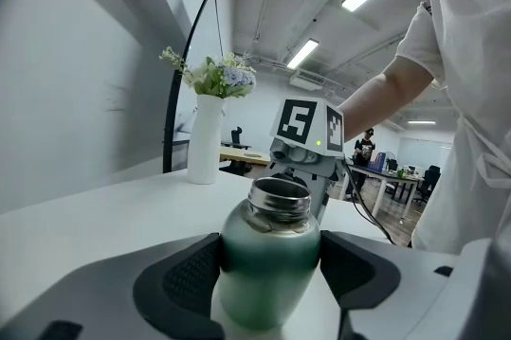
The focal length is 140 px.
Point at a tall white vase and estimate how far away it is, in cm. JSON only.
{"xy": [205, 143], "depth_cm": 35.6}
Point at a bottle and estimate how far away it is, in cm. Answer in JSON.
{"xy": [270, 236], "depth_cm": 8.2}
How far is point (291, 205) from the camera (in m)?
0.086
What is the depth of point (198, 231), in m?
0.194
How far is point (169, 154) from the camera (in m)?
0.549
